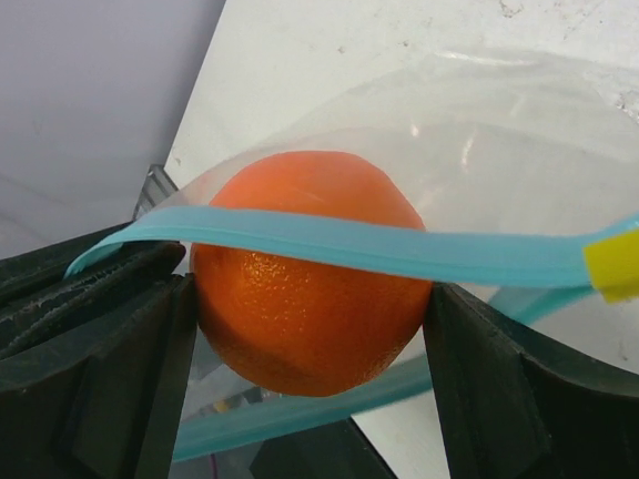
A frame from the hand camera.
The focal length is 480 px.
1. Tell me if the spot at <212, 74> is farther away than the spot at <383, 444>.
Yes
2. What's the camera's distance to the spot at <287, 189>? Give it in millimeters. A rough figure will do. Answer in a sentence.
The spot at <287, 189> sits 124 millimeters from the camera.
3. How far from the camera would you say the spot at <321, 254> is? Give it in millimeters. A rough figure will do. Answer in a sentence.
The range from the camera to the spot at <321, 254> is 108 millimeters.
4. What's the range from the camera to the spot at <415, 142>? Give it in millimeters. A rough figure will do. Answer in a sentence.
In camera coordinates, the spot at <415, 142> has a depth of 362 millimeters.
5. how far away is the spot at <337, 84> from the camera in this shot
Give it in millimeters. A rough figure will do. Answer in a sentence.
The distance between the camera and the spot at <337, 84> comes out to 428 millimeters.
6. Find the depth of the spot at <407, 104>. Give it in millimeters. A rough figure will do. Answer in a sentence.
Measured from the camera, the spot at <407, 104> is 372 millimeters away.
